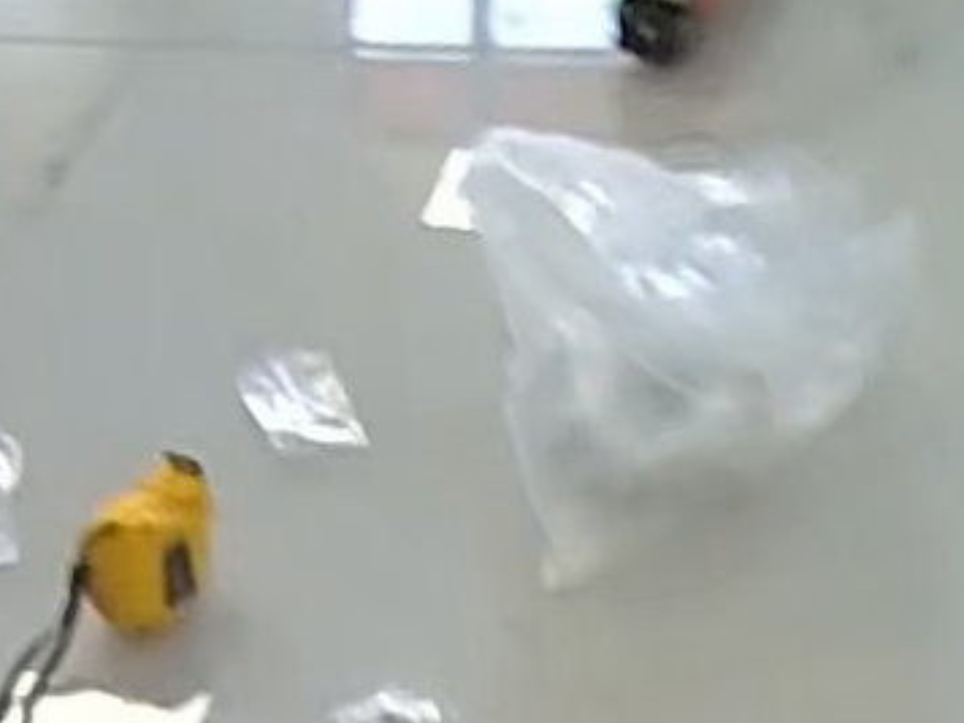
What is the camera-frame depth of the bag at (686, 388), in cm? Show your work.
Edge pixels: (562, 135), (562, 590)
Actual size parallel to the image plane ≈ 22.6 cm
Size in the image = 590 - 135 = 455 px
Focal length ≈ 1840 px
Distance = focal length × actual size / size in the image = 1840 × 22.6 / 455 = 91.4 cm
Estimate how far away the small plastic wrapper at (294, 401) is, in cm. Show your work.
Edge pixels: (238, 372), (367, 446)
Actual size parallel to the image plane ≈ 8.2 cm
Size in the image = √((367 - 238)² + (446 - 372)²) = 149 px
Distance = focal length × actual size / size in the image = 1840 × 8.2 / 149 = 101.3 cm
